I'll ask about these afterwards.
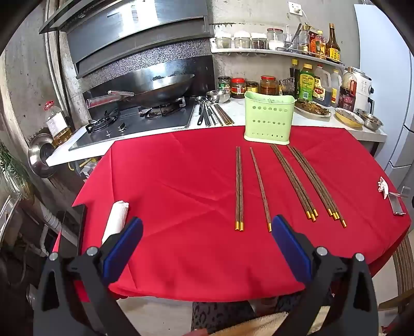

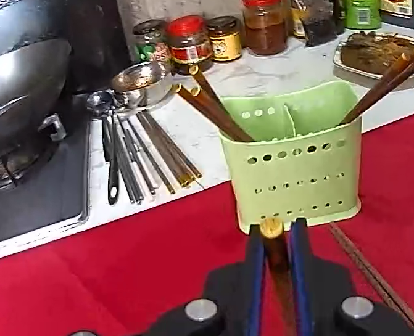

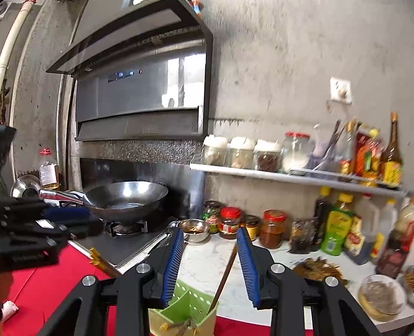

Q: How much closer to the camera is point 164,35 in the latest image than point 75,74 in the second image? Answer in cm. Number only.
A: 21.0
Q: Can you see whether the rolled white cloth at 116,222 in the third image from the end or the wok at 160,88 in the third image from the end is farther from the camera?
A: wok
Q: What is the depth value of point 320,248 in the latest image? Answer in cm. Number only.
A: 57.7
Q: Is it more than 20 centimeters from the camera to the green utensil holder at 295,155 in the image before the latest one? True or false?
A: true
